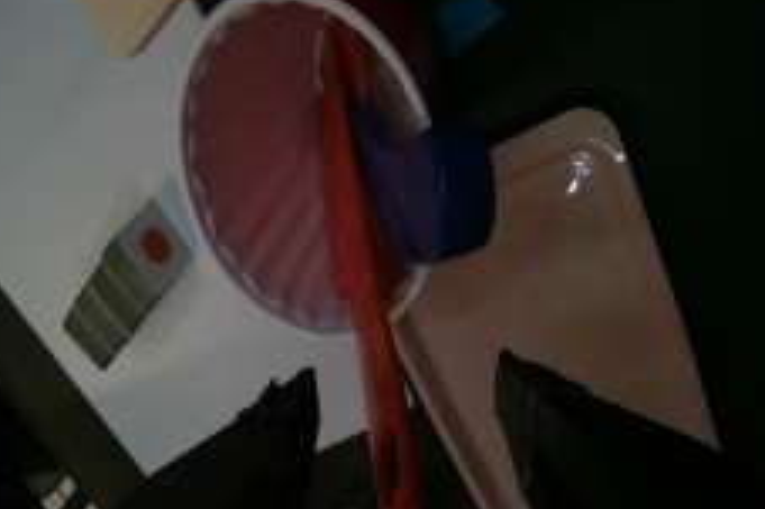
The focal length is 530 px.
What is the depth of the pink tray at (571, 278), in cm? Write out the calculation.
Actual size ≈ 15.0 cm
Edges: (423, 400), (664, 280)
Size in the image = sqrt((664 - 423)^2 + (400 - 280)^2) = 269 px
Depth = focal length * actual size / size in the image = 530 * 15.0 / 269 = 29.6 cm
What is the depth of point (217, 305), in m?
0.363
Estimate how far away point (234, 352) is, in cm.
37.8
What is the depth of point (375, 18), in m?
0.160
